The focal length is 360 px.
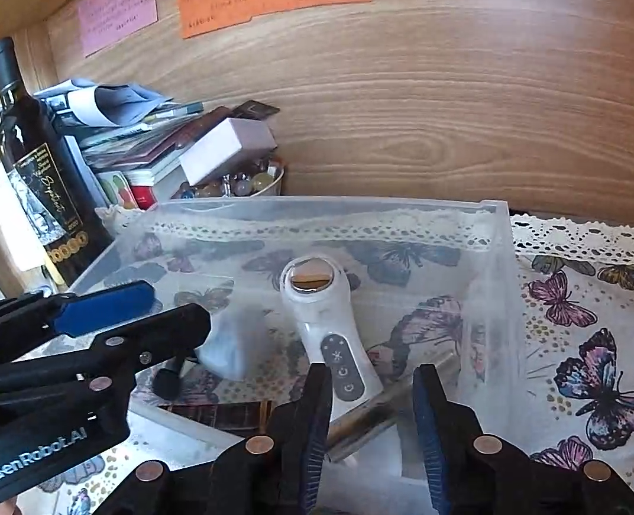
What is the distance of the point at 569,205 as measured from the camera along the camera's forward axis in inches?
11.76

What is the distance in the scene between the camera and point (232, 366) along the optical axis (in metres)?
0.213

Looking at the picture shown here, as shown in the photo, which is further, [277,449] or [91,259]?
[91,259]

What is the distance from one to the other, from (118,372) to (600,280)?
0.297m

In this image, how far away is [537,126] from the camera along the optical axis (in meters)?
0.272

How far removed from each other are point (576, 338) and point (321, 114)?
29.5 cm

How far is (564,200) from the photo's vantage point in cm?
29.8

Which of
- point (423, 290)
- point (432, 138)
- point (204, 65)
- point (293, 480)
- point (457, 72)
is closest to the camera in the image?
point (293, 480)

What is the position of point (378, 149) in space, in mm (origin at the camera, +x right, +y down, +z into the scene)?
(57, -106, 345)

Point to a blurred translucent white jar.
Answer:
[229,340]

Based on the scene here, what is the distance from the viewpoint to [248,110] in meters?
0.325

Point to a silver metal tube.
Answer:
(379, 414)

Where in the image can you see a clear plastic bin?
(320,204)

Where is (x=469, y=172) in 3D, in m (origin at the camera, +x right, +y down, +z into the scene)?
(0.144, -0.084, 0.325)

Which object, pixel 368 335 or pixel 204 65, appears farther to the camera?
pixel 204 65

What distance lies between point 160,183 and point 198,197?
42 mm

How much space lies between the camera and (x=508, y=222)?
16.8 cm

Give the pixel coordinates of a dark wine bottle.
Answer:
(42, 162)

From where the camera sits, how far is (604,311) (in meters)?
0.189

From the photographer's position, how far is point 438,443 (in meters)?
0.072

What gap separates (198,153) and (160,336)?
0.238 m
